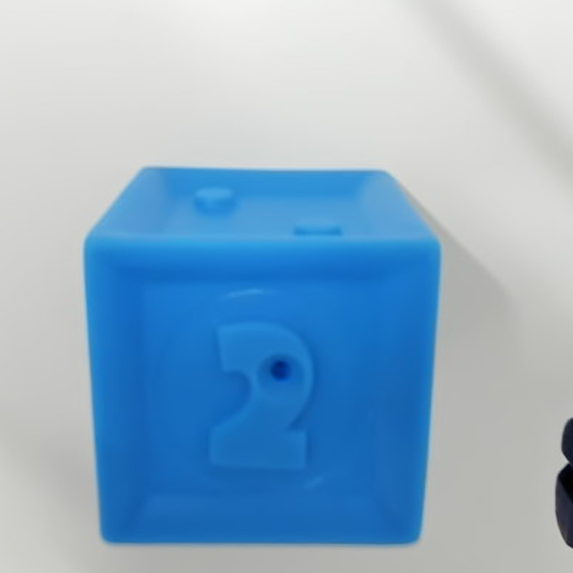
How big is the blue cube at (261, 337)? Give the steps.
True size ≈ 7.1 cm
Opposite edges: (260, 541), (263, 171)
Apparent size = sqrt((263 - 260)^2 + (541 - 171)^2) = 370 px
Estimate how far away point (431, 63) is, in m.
0.15
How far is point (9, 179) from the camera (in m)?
0.15
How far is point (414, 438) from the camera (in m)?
0.12
